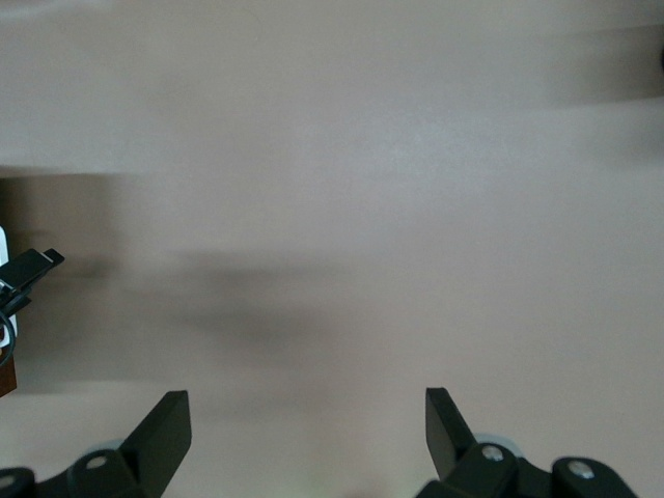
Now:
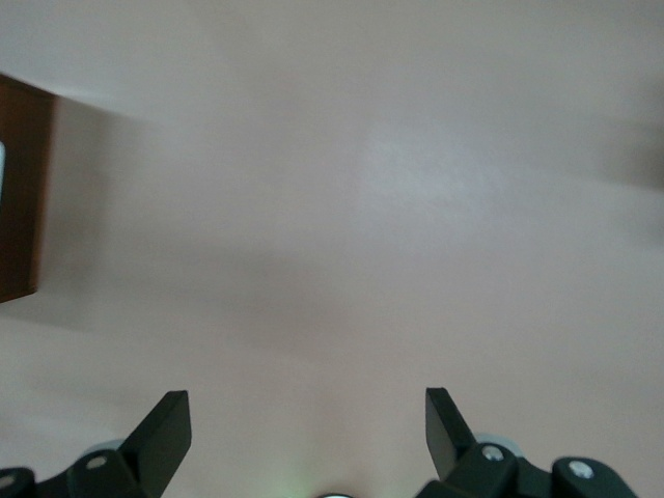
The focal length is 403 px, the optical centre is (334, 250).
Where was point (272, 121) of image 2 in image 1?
[185, 135]
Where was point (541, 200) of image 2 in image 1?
[490, 146]
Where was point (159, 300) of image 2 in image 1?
[121, 344]
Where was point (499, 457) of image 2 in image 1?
on the gripper
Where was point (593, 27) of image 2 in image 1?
out of view
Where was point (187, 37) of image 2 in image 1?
[78, 70]
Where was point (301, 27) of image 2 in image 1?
[189, 29]
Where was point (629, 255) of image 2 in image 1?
[605, 183]
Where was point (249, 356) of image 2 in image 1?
[224, 382]
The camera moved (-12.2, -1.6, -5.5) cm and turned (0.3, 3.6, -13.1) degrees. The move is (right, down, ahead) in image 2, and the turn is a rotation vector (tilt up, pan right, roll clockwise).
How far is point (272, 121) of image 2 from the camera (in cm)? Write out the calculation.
In image 1: (185, 135)
Lens distortion: small
Without the rotation = (185, 135) rotated by (-0.3, -3.6, 13.1) degrees = (187, 100)
Shift in x = 187 - 272 = -85 px
Pixels from centre = 187 - 334 = -147 px
Depth = (focal length * move right - pixels from centre * move ahead) / shift = (403 * (-12.2) - (-147) * (-5.5)) / (-85) = (-4916.6 - 808.5) / (-85) = -5725.1 / (-85) = 67.4 cm
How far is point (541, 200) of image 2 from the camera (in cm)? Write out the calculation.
In image 1: (490, 146)
Lens distortion: small
Without the rotation = (490, 146) rotated by (-0.3, -3.6, 13.1) degrees = (480, 185)
Shift in x = 480 - 541 = -61 px
Pixels from centre = 480 - 334 = 146 px
Depth = (focal length * move right - pixels from centre * move ahead) / shift = (403 * (-12.2) - 146 * (-5.5)) / (-61) = (-4916.6 - (-803)) / (-61) = -4113.6 / (-61) = 67.4 cm
